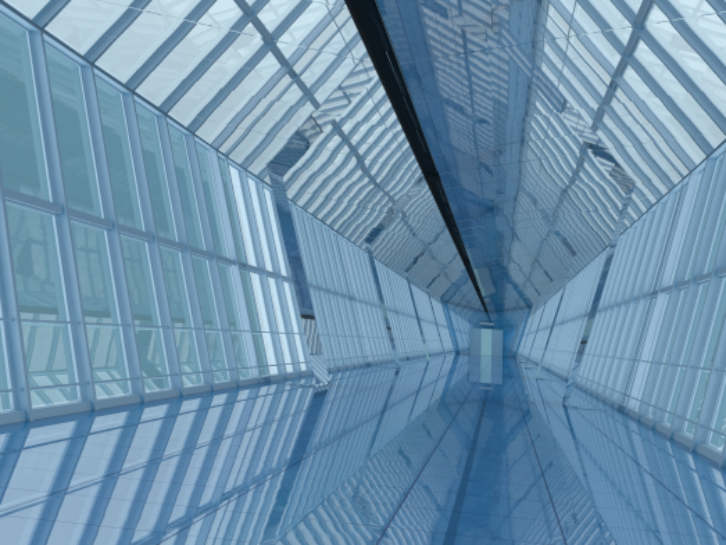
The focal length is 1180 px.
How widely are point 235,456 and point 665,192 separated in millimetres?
15486

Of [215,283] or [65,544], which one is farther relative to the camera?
[215,283]

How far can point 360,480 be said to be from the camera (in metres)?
9.62

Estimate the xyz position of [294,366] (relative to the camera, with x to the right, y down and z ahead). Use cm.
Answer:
(-136, 176, 2460)

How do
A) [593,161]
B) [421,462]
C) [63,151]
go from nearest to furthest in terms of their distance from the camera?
[421,462] < [593,161] < [63,151]

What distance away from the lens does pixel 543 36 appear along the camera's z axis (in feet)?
36.2

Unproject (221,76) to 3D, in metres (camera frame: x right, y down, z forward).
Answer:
(-1.77, -2.40, 14.65)

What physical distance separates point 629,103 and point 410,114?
2.84 m

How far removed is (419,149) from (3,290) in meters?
7.21

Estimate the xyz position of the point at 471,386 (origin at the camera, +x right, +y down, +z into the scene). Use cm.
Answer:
(266, 264, 3134)

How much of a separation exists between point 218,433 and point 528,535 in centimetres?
555

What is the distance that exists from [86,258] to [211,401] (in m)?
15.4

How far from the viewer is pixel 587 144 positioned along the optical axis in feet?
59.7

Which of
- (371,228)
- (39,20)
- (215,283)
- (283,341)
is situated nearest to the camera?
(39,20)

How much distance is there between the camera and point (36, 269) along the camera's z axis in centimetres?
3155

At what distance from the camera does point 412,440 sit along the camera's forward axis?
13.7 meters

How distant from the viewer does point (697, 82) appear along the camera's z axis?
14.3 metres

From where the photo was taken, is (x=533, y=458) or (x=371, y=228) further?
(x=371, y=228)

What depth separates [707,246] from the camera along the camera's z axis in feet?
63.8

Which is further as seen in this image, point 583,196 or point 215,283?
point 583,196

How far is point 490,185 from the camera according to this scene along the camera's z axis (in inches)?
844

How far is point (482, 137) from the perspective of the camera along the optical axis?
16.3 m

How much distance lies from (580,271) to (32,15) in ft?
104
